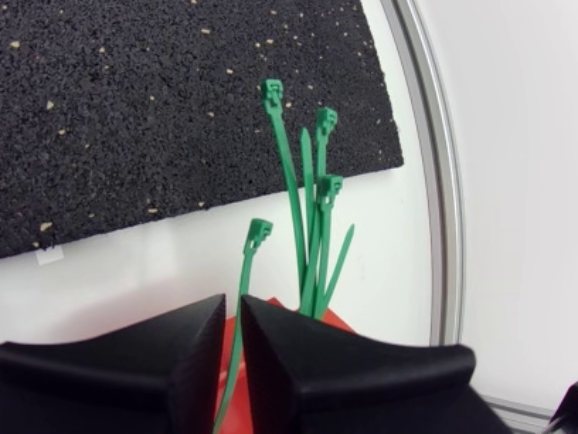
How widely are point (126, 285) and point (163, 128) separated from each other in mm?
89

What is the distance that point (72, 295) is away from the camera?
5.40 inches

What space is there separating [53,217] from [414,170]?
360 millimetres

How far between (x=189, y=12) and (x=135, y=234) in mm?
143

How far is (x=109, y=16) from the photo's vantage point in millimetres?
135

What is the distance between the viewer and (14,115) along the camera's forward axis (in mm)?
107

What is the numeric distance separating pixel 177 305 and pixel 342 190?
0.163 meters

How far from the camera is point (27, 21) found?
0.104 m

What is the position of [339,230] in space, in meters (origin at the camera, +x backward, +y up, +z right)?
(-0.268, -0.011, 0.042)

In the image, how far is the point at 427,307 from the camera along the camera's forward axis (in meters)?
0.398

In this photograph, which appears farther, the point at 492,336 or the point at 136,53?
the point at 492,336

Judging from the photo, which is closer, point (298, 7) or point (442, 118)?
point (298, 7)

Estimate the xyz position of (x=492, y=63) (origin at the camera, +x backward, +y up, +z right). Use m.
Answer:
(-0.309, 0.185, 0.261)

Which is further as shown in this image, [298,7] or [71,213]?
[298,7]

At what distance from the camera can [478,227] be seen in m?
0.380

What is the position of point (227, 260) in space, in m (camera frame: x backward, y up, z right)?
(-0.199, -0.027, -0.038)

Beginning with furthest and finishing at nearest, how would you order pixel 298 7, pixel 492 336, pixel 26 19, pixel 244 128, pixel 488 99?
1. pixel 492 336
2. pixel 488 99
3. pixel 298 7
4. pixel 244 128
5. pixel 26 19

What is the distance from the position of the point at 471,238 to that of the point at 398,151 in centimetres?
18.8

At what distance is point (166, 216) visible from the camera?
6.40 inches

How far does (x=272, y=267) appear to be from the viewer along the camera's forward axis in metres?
0.222

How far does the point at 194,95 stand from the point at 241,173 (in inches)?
2.16

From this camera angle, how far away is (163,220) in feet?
0.563

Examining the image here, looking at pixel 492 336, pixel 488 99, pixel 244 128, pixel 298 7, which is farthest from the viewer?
pixel 492 336
